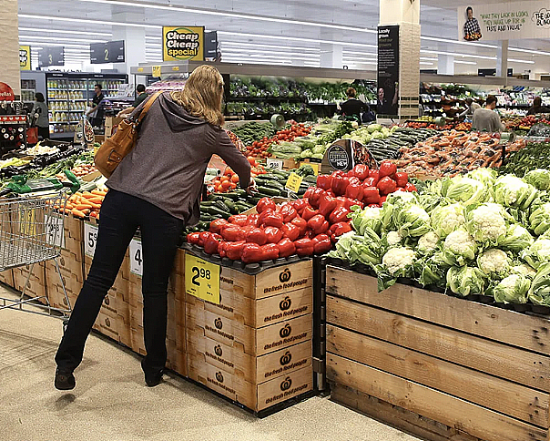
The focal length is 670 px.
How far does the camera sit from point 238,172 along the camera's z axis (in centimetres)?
392

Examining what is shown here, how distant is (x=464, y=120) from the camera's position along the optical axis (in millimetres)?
13633

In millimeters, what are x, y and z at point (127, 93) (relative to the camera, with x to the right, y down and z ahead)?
(-3229, -2789, 14781)

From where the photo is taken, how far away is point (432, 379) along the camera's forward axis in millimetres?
2990

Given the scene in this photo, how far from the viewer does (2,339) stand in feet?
14.9

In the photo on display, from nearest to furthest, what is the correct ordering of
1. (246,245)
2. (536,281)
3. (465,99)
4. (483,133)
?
(536,281) → (246,245) → (483,133) → (465,99)

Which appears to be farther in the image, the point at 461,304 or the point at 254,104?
the point at 254,104

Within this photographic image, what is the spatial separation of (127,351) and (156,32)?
2143 cm

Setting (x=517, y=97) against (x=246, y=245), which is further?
(x=517, y=97)

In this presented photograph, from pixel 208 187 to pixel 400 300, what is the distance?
218cm

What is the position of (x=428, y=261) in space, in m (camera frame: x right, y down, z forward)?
(0.68, 0.18, 3.00)

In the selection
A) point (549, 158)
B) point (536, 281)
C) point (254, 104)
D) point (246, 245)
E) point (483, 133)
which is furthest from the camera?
point (254, 104)

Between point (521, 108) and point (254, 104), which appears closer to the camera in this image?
point (254, 104)

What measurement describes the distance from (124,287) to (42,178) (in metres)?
1.96

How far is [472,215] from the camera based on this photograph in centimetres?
294

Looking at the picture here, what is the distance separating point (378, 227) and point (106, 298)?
201 centimetres

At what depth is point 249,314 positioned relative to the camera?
129 inches

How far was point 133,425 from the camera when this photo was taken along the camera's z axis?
3275 millimetres

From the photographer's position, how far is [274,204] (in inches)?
154

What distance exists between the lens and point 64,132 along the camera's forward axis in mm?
18062

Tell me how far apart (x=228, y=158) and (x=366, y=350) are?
4.30 ft

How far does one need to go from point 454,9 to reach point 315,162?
12.4 meters

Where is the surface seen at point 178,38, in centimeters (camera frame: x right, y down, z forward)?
(-194, -366, 1356)
